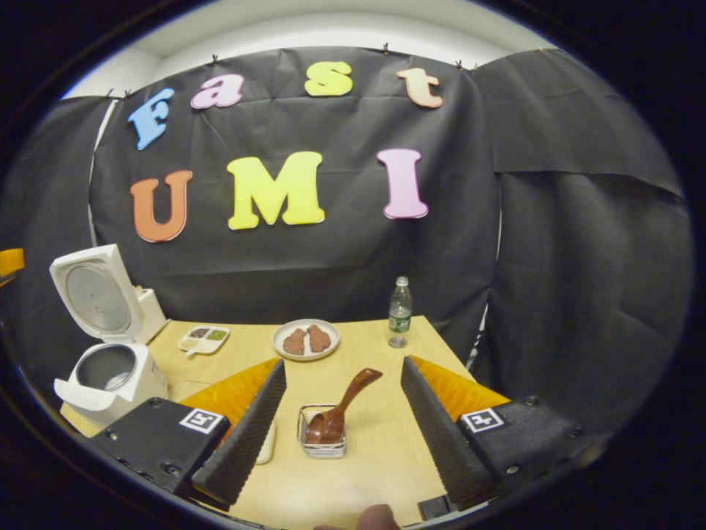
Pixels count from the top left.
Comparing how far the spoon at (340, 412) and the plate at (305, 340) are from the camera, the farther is the plate.
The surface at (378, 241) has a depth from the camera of 85.8 centimetres.
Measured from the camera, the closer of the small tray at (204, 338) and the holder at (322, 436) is the holder.
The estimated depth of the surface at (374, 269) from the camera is 87.6 centimetres.
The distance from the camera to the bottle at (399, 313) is 59.6 centimetres.
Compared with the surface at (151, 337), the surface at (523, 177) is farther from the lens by 15.2 centimetres.
